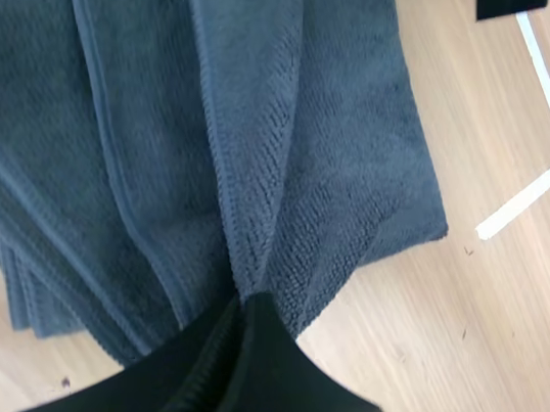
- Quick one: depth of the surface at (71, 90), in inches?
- 6.1 in.
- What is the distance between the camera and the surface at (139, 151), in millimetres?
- 159 mm.
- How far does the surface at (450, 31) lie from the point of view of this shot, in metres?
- 0.256 m.
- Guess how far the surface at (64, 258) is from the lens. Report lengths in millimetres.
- 145 mm.
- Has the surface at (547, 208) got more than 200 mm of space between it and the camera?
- Yes.
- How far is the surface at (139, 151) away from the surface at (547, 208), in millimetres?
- 285 mm.
